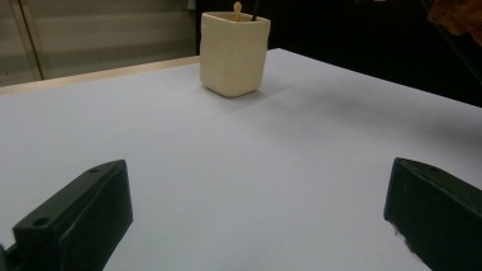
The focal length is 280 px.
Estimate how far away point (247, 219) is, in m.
0.22
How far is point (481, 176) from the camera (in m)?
0.31
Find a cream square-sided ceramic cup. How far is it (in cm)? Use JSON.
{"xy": [233, 39], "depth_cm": 37.1}
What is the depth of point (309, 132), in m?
0.36
